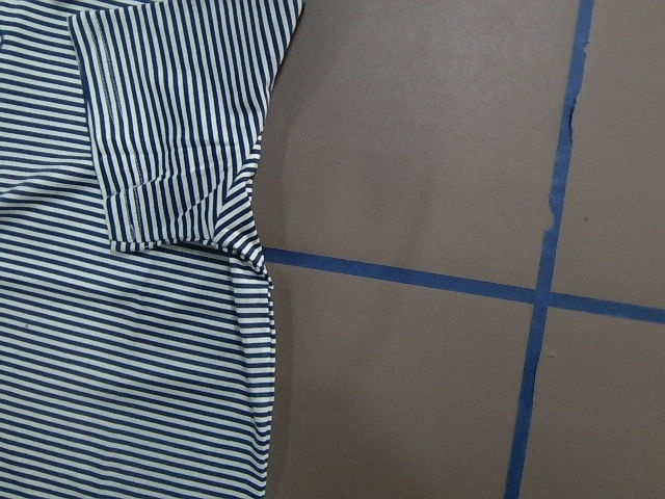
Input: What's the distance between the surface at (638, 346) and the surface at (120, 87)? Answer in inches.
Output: Best guess: 15.5 in.
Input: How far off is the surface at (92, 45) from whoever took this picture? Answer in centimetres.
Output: Somewhere near 32.5 cm.
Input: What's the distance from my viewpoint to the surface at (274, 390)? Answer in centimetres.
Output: It's roughly 32.2 cm from the lens.
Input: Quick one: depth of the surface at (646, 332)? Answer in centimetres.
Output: About 32.4 cm.
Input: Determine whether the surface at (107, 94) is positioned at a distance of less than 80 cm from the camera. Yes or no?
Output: yes
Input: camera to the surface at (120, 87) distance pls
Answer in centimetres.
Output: I'd estimate 32.7 cm.
